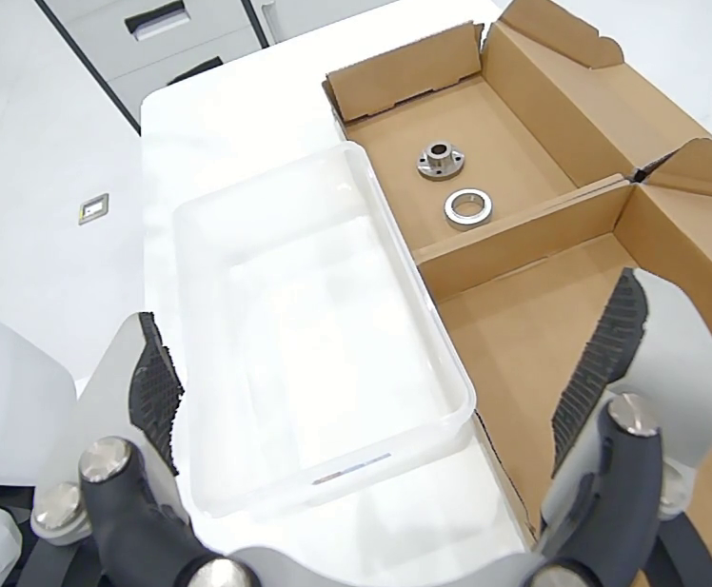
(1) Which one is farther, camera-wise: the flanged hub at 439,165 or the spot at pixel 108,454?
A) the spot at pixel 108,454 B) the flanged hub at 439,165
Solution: B
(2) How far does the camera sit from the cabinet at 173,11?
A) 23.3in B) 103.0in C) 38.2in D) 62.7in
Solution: C
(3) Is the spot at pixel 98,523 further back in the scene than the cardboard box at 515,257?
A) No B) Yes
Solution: A
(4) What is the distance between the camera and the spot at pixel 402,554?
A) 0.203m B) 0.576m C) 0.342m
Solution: C
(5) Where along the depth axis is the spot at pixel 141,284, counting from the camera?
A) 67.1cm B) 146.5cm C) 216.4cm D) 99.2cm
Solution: B
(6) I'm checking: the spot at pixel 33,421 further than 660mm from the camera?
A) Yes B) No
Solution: B
